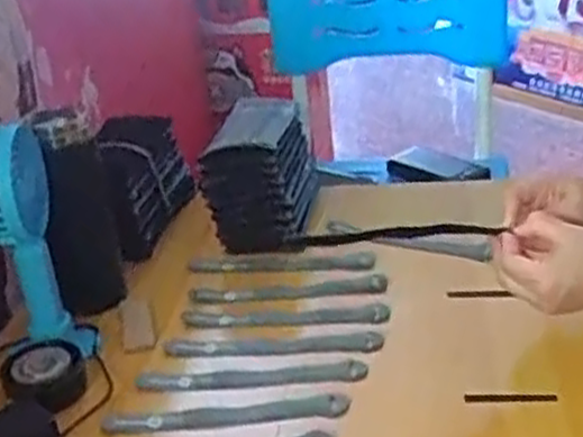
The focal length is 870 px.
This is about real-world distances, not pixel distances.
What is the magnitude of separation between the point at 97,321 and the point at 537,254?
1.385 ft

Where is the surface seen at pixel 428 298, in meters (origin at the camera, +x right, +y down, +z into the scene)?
(0.135, 0.079, 0.849)

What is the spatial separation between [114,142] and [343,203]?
0.276m

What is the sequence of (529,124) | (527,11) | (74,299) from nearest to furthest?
(74,299), (527,11), (529,124)

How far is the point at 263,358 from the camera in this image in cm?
78.3

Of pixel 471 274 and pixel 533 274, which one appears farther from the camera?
pixel 471 274

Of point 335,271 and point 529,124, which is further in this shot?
point 529,124

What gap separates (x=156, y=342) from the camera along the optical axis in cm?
82.5

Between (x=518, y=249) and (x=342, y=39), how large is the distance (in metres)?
0.777

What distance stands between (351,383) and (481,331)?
0.515ft

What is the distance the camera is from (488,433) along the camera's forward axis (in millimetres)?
752

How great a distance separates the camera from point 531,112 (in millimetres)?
2778

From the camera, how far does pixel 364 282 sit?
0.884 metres

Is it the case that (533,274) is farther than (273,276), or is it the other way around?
(273,276)

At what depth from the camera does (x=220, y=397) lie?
0.744 meters

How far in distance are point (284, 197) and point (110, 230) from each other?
0.622 ft

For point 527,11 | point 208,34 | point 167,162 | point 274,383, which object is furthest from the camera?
point 527,11

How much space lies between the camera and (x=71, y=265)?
833 mm

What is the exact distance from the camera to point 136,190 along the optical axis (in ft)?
3.268

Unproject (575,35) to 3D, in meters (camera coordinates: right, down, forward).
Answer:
(0.909, -0.586, 2.749)

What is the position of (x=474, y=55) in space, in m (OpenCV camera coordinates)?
(0.302, -0.269, 1.425)

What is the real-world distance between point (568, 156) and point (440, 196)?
1.877m

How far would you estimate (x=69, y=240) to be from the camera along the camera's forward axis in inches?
32.67
